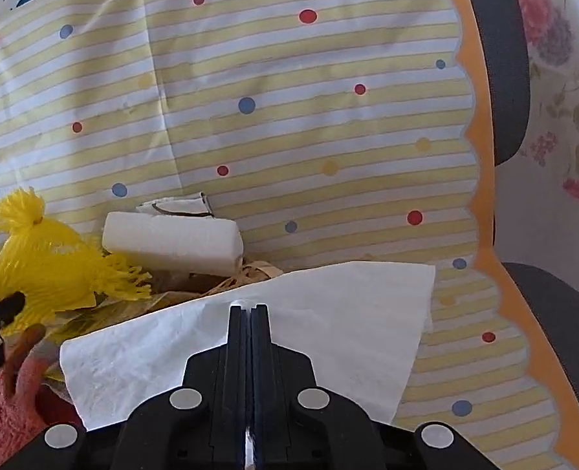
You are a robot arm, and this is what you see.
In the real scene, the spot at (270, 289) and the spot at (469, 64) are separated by three hundred three millimetres, point to point.
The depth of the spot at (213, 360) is ninety-three millimetres.
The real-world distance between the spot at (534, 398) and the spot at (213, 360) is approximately two hundred fifty-four millimetres.
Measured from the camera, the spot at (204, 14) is three hundred five millimetres away.
